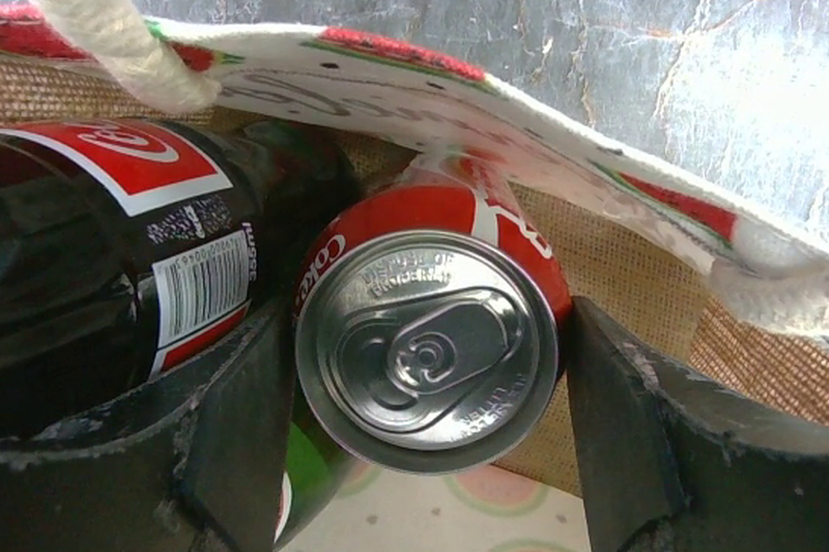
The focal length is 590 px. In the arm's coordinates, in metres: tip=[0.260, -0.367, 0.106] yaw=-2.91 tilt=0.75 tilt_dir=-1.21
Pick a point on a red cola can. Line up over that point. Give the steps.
Red cola can: pixel (435, 299)
Going straight down, the gripper lands at: (433, 307)
Error right in the picture ≈ 0.005 m
Error up in the picture ≈ 0.010 m
Picture right, in the arm's axes = (cos(yaw), sin(yaw)) = (cos(-2.91), sin(-2.91)) = (-0.973, -0.230)
Picture up, in the arm's axes = (-sin(yaw), cos(yaw)) = (0.230, -0.973)
Move = error right × picture right + error up × picture up = 0.005 × (-0.973, -0.230) + 0.010 × (0.230, -0.973) = (-0.003, -0.011) m
Goal = tip + move = (0.260, -0.367) + (-0.003, -0.011) = (0.257, -0.378) m
Distance to move = √((-0.003)² + (-0.011)²) = 0.011 m
Already lined up (within 0.02 m)? 0.011 < 0.02, so yes
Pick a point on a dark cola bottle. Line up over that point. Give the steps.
Dark cola bottle: pixel (115, 243)
Going straight down, the gripper lands at: (433, 307)
Error right in the picture ≈ -0.040 m
Error up in the picture ≈ 0.026 m
Picture right, in the arm's axes = (cos(yaw), sin(yaw)) = (cos(-2.91), sin(-2.91)) = (-0.973, -0.230)
Picture up, in the arm's axes = (-sin(yaw), cos(yaw)) = (0.230, -0.973)
Move = error right × picture right + error up × picture up = -0.040 × (-0.973, -0.230) + 0.026 × (0.230, -0.973) = (0.045, -0.016) m
Goal = tip + move = (0.260, -0.367) + (0.045, -0.016) = (0.305, -0.383) m
Distance to move = √(0.045² + (-0.016)²) = 0.048 m
Already lined up (within 0.02 m)? 0.048 ≥ 0.02, so no
